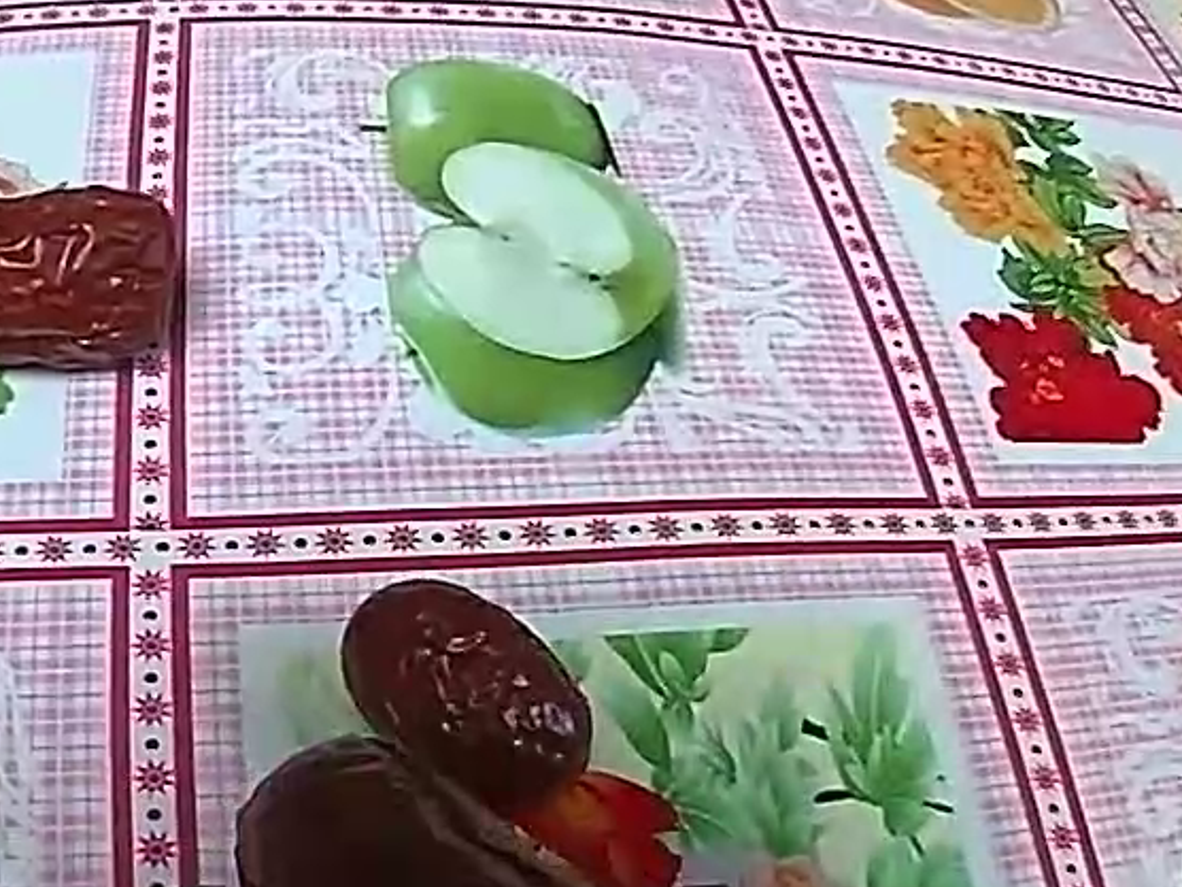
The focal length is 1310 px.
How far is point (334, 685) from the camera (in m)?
0.169
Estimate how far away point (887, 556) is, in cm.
19.1
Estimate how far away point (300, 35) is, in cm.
23.6
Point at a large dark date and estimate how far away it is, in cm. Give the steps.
Location: (436, 664)
Edge pixels: (353, 611), (584, 766)
Apparent size = √((584 - 353)² + (766 - 611)²) = 278 px
Actual size ≈ 3.4 cm
Depth = focal length · actual size / apparent size = 1310 · 3.4 / 278 = 16.0 cm
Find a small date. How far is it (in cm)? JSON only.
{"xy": [47, 281], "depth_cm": 16.9}
